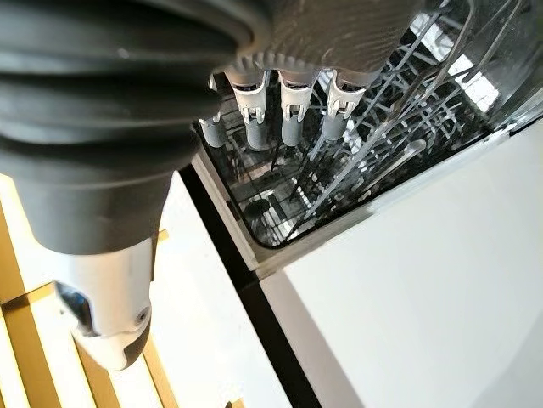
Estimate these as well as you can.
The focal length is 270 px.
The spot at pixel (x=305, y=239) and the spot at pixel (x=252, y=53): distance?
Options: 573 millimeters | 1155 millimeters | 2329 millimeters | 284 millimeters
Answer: 284 millimeters
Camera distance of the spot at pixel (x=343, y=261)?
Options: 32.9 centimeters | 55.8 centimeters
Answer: 32.9 centimeters
